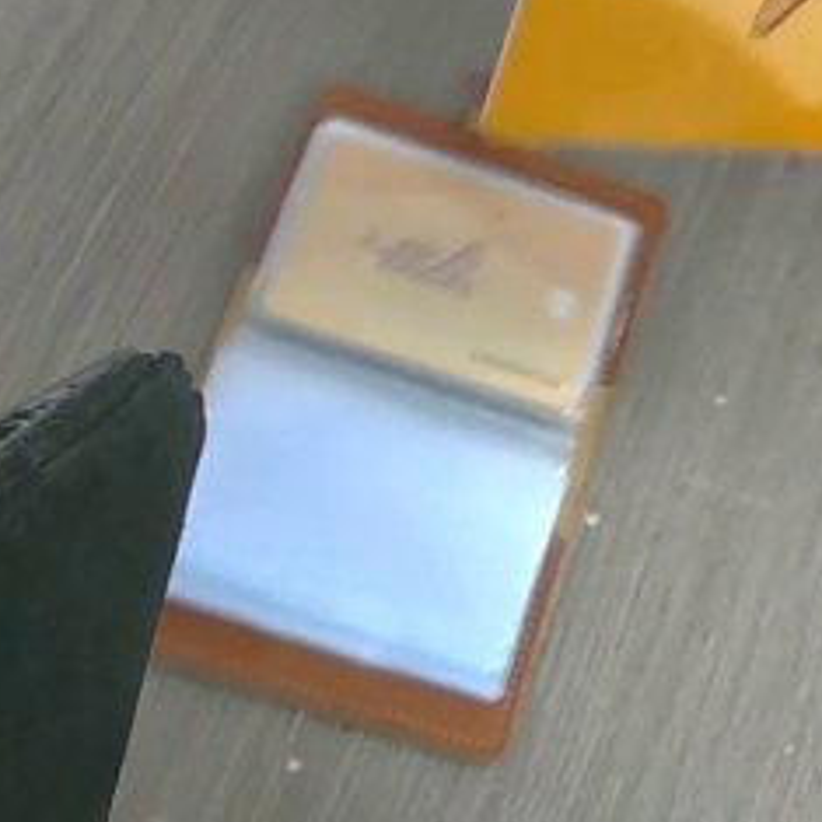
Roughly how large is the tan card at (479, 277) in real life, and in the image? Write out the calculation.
Actual size ≈ 9.3 cm
Edges: (286, 211), (614, 324)
Size in pixels = √((614 - 286)² + (324 - 211)²) = 347 px
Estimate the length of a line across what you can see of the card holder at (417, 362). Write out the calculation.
Actual size ≈ 10.2 cm
Edges: (210, 361), (586, 482)
Size in pixels = √((586 - 210)² + (482 - 361)²) = 395 px
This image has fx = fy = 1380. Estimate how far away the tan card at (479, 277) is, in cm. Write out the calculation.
Distance = focal length · actual size / size in pixels = 1380 · 9.3 / 347 = 37.0 cm
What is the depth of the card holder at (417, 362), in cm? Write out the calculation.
Distance = focal length · actual size / size in pixels = 1380 · 10.2 / 395 = 35.6 cm
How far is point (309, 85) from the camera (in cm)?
39.2
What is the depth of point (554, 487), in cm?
35.7
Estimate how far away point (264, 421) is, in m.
0.348
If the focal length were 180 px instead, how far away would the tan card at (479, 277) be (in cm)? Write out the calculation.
Distance = focal length · actual size / size in pixels = 180 · 9.3 / 347 = 4.8 cm
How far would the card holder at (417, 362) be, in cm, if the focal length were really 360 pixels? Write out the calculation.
Distance = focal length · actual size / size in pixels = 360 · 10.2 / 395 = 9.3 cm
